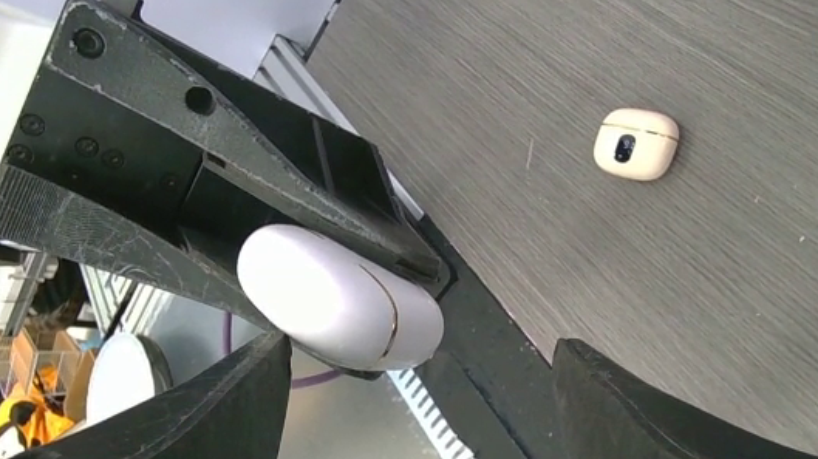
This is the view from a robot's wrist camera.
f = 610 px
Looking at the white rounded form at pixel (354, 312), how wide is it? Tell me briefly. roughly 2.6 cm
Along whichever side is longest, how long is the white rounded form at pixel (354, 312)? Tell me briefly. About 5.6 cm, I think.
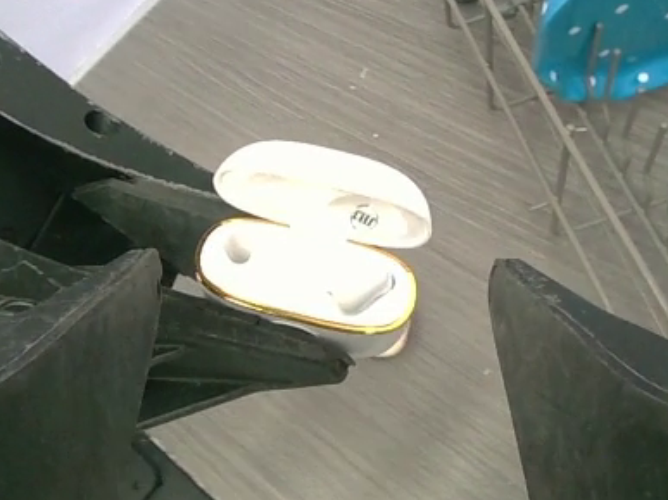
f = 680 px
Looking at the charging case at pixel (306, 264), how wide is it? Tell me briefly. roughly 4.8 cm
